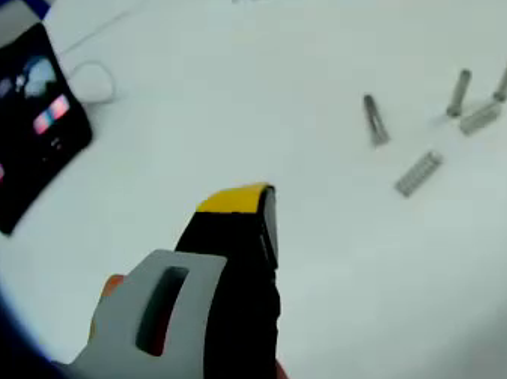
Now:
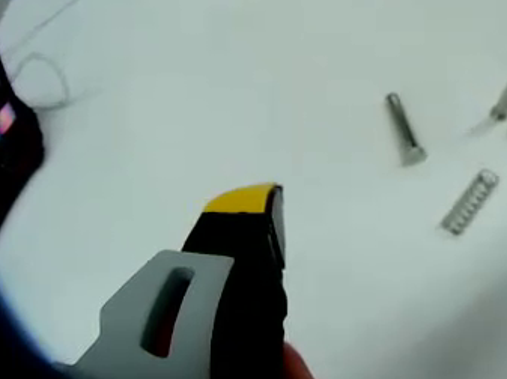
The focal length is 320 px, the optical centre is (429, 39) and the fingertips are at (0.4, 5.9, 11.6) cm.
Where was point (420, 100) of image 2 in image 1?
[391, 99]
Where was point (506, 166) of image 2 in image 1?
[454, 152]
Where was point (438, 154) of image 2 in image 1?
[399, 139]
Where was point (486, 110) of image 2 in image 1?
[443, 109]
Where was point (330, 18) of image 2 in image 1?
[326, 40]
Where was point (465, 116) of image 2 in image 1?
[426, 111]
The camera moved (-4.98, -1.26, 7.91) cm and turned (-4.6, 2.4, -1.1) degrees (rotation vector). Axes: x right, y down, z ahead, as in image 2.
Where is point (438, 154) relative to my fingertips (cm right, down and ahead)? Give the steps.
In image 1: (399, 139)
Lens distortion: small
Without the rotation = (399, 139) rotated by (4.6, -2.4, 1.1) degrees = (385, 111)
Parallax in x = 385 - 438 = -53 px
Pixels from centre = 385 - 429 = -44 px
Depth = (focal length * move right - pixels from centre * move ahead) / parallax = (320 * (-4.98) - (-44) * 7.91) / (-53) = (-1593.6 - (-348.04)) / (-53) = -1245.56 / (-53) = 23.5 cm
Right of the camera ≈ 0.7 cm
Down from the camera ≈ 8.8 cm
From the fingertips = (right, down, depth) - fingertips = (0.7, 8.8, 23.5) - (0.4, 5.9, 11.6) = (0.3, 2.9, 11.9) cm
Between the fingers? no
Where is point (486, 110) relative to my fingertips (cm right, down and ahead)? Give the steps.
In image 1: (443, 109)
Lens distortion: small
Without the rotation = (443, 109) rotated by (4.6, -2.4, 1.1) degrees = (428, 83)
Parallax in x = 428 - 486 = -58 px
Pixels from centre = 428 - 429 = -1 px
Depth = (focal length * move right - pixels from centre * move ahead) / parallax = (320 * (-4.98) - (-1) * 7.91) / (-58) = (-1593.6 - (-7.91)) / (-58) = -1585.69 / (-58) = 27.3 cm
Right of the camera ≈ 5.0 cm
Down from the camera ≈ 6.2 cm
From the fingertips = (right, down, depth) - fingertips = (5.0, 6.2, 27.3) - (0.4, 5.9, 11.6) = (4.6, 0.3, 15.7) cm
Between the fingers? no
